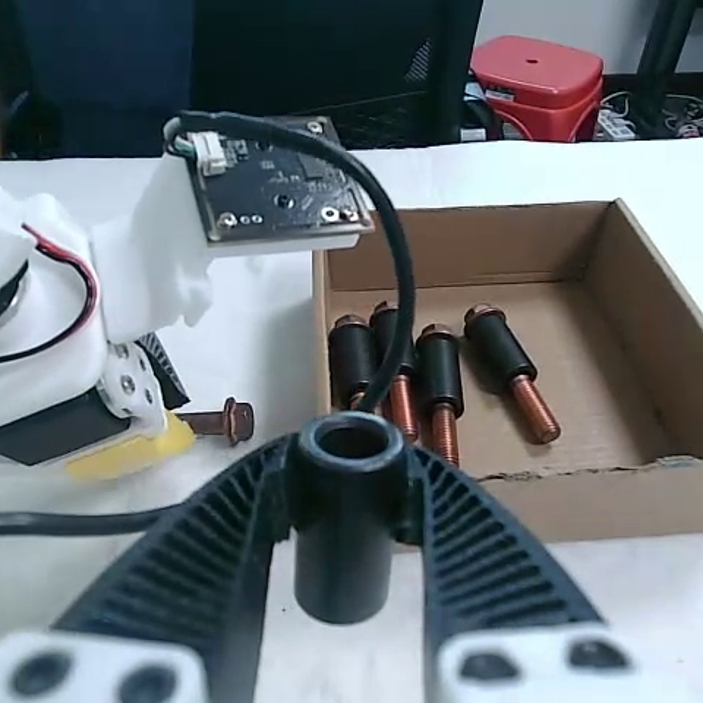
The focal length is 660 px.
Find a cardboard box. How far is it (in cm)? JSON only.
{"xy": [668, 445], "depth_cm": 27.2}
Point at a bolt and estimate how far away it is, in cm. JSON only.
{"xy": [232, 421], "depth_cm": 26.3}
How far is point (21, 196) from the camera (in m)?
0.410
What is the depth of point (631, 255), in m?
0.300
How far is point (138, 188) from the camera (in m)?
0.416
